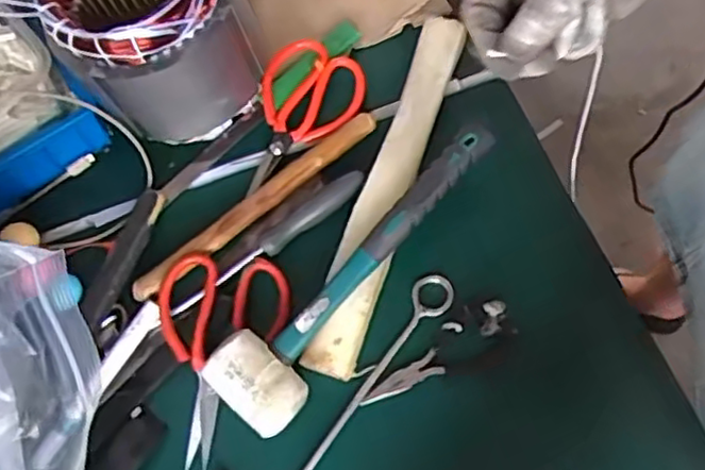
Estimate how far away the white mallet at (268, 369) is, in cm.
54.5
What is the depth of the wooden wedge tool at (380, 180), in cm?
59.9
